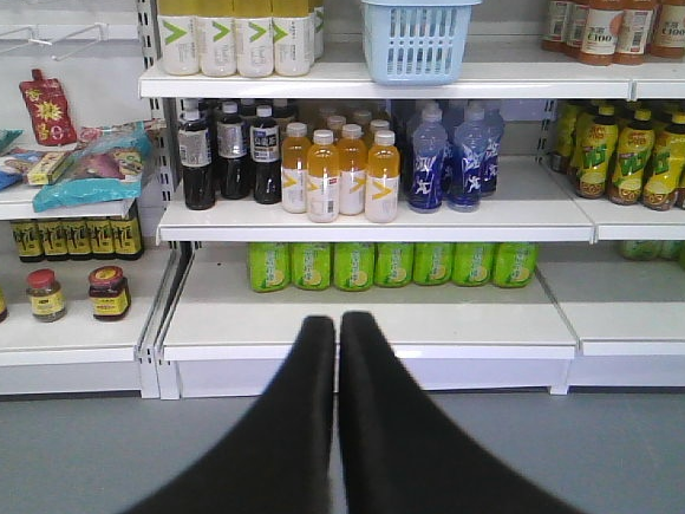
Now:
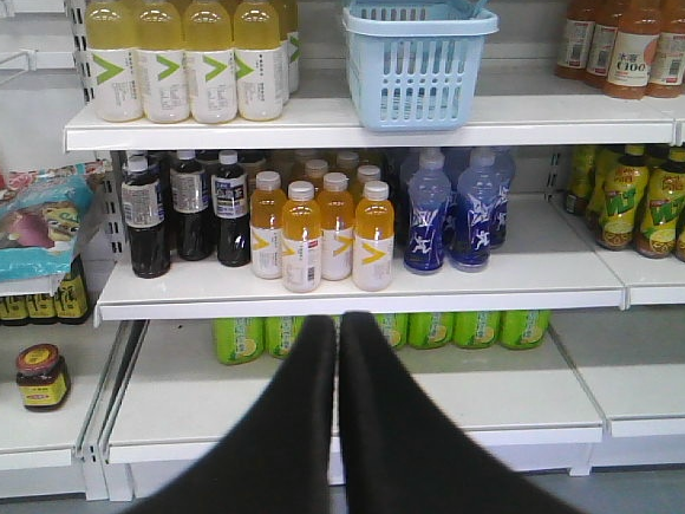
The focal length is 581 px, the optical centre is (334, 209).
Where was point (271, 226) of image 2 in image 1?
[298, 167]
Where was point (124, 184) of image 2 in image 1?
[181, 131]
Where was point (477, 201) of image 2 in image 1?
[469, 150]
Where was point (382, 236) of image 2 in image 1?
[389, 176]
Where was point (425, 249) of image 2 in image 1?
[426, 191]
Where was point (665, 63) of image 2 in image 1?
[629, 35]
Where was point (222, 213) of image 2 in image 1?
[258, 157]
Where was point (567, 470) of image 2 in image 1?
[547, 389]
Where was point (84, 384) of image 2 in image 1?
[141, 303]
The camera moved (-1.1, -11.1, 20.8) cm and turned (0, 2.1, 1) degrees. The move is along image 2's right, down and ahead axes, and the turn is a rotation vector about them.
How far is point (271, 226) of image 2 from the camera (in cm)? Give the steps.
Match in image 1: (298, 167)
Lens distortion: small
Corrected for the turn = (298, 167) rotated by (0, -2.1, -1) degrees = (276, 168)
Disparity in y = 168 − 226 = -58 px
Pixels from centre = 168 − 209 = -41 px
Depth = (focal length × move down − pixels from centre × move ahead) ÷ disparity = (581 × (-11.1) − (-41) × 20.8) ÷ (-58) = (-6449.1 − (-852.8)) ÷ (-58) = -5596.3 ÷ (-58) = 96.5 cm
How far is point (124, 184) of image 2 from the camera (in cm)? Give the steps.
Match in image 1: (181, 131)
Lens distortion: small
Corrected for the turn = (181, 131) rotated by (0, -2.1, -1) degrees = (157, 133)
Disparity in y = 133 − 184 = -51 px
Pixels from centre = 133 − 209 = -76 px
Depth = (focal length × move down − pixels from centre × move ahead) ÷ disparity = (581 × (-11.1) − (-76) × 20.8) ÷ (-51) = (-6449.1 − (-1580.8)) ÷ (-51) = -4868.3 ÷ (-51) = 95.5 cm
